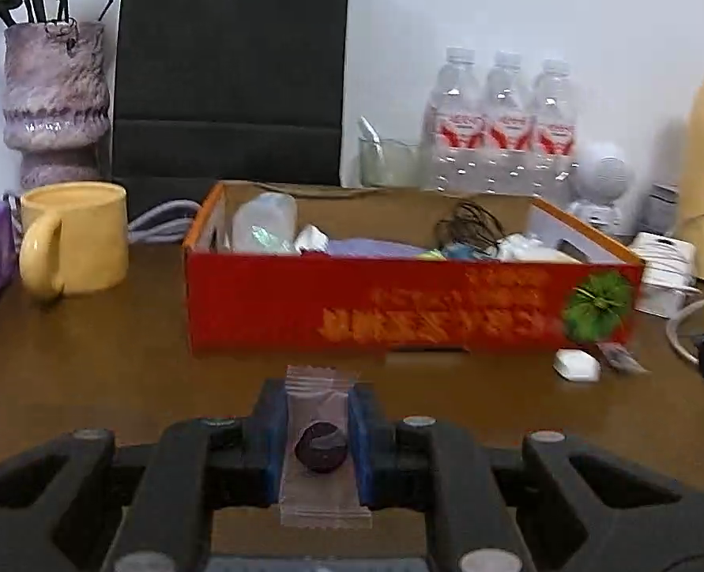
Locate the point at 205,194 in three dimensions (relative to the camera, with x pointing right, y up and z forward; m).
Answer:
(-0.160, 0.099, 0.626)

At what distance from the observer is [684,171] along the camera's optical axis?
0.620 m

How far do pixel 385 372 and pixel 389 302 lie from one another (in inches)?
1.78

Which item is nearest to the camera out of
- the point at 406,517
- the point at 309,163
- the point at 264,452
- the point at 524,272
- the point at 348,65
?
the point at 264,452

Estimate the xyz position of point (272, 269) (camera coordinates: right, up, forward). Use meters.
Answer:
(-0.049, 0.010, 0.367)

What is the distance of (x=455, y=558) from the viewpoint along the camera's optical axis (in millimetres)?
61

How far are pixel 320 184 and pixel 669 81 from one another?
0.527 metres

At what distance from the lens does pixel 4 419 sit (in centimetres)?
28.4

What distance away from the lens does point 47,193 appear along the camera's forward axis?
0.485 m

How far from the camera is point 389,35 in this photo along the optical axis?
2.248 ft

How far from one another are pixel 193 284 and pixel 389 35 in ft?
1.537

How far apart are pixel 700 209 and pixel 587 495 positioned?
64.4cm

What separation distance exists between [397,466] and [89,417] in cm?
25.8

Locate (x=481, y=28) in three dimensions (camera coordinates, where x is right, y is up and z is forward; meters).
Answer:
(0.167, 0.322, 0.686)

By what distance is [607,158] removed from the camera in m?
0.686

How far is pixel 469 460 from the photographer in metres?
0.089

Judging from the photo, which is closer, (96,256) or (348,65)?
(96,256)

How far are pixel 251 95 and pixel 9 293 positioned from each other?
0.319 m

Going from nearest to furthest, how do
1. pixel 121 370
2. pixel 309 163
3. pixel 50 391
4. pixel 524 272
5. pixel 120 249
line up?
pixel 50 391 < pixel 121 370 < pixel 524 272 < pixel 120 249 < pixel 309 163

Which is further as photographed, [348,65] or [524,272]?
[348,65]

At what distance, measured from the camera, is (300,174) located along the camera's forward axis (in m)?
0.624

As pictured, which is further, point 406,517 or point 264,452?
point 406,517

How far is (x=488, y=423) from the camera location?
329 millimetres
